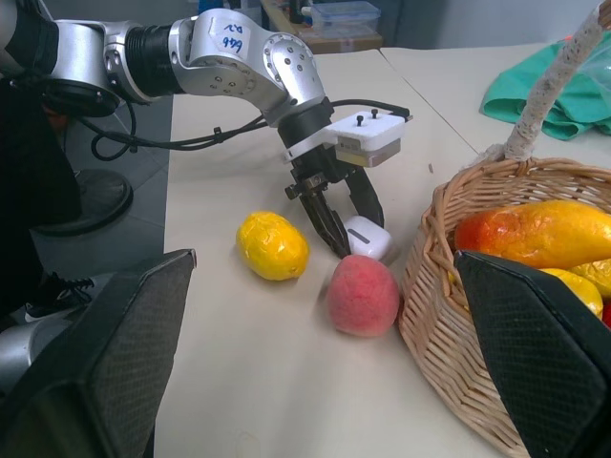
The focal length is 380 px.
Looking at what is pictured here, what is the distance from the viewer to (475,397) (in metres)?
0.229

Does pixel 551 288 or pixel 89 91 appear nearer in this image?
pixel 551 288

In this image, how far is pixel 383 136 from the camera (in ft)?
0.904

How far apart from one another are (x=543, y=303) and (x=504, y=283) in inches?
0.47

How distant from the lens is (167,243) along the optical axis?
0.348 meters

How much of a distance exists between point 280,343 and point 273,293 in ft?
0.152

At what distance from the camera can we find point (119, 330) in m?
0.060

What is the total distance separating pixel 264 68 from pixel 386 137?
0.371 ft

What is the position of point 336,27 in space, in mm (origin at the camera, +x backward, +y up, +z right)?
(-1168, 626, 110)

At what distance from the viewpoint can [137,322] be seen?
0.066m

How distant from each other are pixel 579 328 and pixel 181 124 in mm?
510

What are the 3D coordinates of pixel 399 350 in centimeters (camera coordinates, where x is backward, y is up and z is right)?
(-28.5, -9.3, 7.4)

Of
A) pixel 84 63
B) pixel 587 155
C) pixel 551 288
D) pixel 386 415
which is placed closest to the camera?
pixel 551 288

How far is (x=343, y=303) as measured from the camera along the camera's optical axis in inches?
10.72

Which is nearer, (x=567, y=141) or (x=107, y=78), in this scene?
(x=107, y=78)

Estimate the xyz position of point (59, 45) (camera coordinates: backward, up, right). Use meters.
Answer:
(-0.289, 0.141, -0.187)

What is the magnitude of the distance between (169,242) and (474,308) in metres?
0.305

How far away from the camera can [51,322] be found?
404 millimetres

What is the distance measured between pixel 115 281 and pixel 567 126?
0.640 m

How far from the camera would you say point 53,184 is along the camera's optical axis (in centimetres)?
78.8

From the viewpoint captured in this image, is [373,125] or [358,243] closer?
[373,125]

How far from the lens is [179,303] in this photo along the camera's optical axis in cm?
9.1

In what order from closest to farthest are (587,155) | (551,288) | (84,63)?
(551,288) → (84,63) → (587,155)
